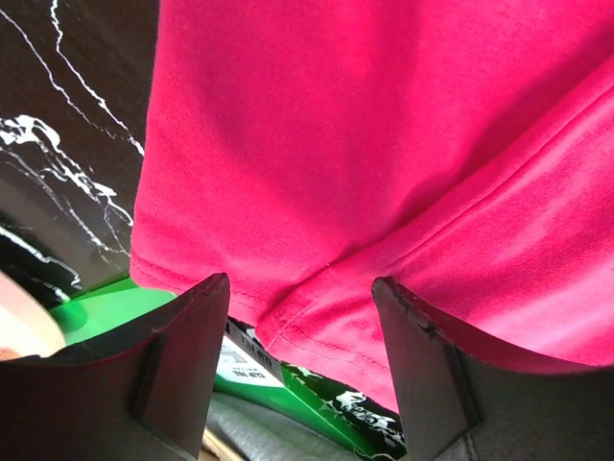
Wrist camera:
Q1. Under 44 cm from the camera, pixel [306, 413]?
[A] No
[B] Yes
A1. [B]

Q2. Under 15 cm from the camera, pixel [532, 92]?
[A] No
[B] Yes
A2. [B]

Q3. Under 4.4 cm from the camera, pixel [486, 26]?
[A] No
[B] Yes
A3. [A]

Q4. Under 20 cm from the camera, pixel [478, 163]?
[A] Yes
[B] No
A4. [A]

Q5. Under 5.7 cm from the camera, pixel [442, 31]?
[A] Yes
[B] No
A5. [B]

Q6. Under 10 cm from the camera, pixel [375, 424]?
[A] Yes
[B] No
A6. [B]

